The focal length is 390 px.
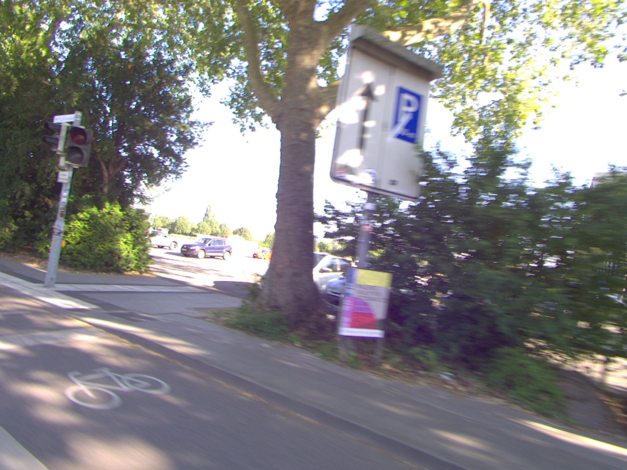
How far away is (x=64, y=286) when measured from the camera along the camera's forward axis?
8.74 meters

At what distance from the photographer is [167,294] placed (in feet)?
31.5

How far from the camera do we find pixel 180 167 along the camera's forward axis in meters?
12.1

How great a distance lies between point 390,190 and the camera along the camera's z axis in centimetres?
537

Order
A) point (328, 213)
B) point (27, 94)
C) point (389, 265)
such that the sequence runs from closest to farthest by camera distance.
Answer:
point (328, 213)
point (389, 265)
point (27, 94)

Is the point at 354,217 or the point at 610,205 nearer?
the point at 610,205

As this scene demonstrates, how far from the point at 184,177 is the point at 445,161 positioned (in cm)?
913

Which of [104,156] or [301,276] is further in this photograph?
[104,156]

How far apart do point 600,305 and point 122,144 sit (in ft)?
39.6

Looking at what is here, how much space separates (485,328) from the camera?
5.39 m

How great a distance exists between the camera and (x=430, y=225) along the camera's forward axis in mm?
5815

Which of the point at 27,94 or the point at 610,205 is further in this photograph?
the point at 27,94

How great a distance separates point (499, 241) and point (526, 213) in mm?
1205

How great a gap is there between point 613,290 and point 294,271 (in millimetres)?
4579

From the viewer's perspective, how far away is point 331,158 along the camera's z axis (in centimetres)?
480

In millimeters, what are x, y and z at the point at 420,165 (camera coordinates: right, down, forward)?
(1554, -975, 5557)

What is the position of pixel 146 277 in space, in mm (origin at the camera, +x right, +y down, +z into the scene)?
(-5297, 1311, 12623)

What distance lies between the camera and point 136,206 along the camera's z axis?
44.2 feet

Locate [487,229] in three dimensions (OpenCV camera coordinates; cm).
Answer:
(226, -7, 490)

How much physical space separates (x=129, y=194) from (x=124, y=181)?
1.36 ft

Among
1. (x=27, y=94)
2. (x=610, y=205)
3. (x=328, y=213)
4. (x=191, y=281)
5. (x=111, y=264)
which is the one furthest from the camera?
(x=191, y=281)

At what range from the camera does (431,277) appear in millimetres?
6064

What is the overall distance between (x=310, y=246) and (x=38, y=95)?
9.08 m
